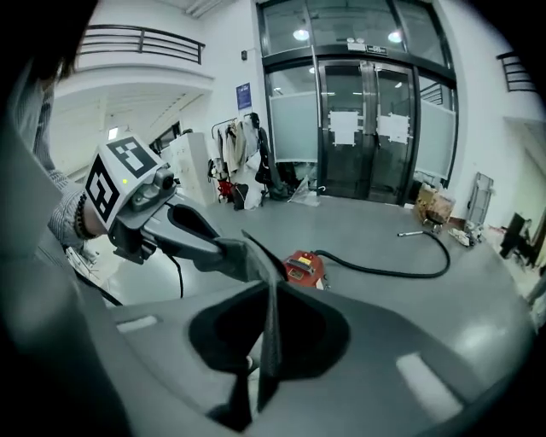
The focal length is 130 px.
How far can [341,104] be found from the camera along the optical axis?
1545 millimetres

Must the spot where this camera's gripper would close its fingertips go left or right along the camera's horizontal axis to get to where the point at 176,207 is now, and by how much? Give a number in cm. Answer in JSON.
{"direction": "left", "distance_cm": 13.2}

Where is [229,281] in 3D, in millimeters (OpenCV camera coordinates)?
(-380, 550, 1006)

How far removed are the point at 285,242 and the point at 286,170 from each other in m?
1.909

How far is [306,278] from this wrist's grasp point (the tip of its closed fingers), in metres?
0.506

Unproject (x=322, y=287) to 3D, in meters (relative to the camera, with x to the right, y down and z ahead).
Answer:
(0.227, 0.329, 0.539)

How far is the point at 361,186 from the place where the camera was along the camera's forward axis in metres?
2.075

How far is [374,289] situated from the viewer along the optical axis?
781 mm

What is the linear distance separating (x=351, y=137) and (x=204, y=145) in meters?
2.984

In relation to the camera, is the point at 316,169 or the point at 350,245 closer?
the point at 350,245

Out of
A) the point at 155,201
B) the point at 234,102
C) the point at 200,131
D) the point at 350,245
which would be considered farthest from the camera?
the point at 200,131

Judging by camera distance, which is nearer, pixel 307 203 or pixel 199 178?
pixel 307 203

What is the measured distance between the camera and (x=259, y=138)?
74.64 inches

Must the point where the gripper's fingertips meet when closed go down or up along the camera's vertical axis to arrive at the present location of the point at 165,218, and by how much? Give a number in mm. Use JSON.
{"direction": "up", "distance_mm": 52}

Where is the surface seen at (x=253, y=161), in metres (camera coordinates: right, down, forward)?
(-0.319, -0.900, 1.986)

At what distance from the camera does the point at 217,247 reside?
154mm

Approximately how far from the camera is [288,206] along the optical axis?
2.175 metres

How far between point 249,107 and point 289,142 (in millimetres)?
949

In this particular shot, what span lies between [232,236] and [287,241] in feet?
2.273

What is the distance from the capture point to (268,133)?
2198mm

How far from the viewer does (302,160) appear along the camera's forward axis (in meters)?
2.294

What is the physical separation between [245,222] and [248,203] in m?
0.473

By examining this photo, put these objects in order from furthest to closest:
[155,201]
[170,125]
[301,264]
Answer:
[170,125] → [301,264] → [155,201]

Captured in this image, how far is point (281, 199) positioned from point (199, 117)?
2.644 meters

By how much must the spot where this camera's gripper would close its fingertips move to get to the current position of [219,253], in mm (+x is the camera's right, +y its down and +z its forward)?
(-61, -7, 46)

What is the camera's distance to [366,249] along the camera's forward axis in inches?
45.39
